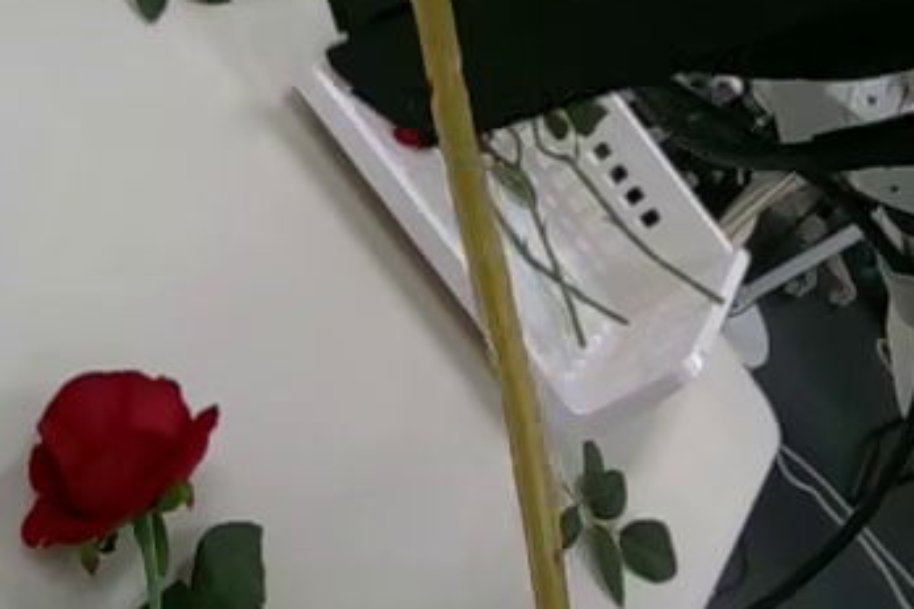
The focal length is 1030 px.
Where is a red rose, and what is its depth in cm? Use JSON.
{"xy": [95, 455], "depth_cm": 43.4}
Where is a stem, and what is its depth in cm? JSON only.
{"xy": [143, 531], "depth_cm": 46.1}
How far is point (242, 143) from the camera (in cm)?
70.6
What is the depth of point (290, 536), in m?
0.554
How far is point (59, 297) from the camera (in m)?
0.532
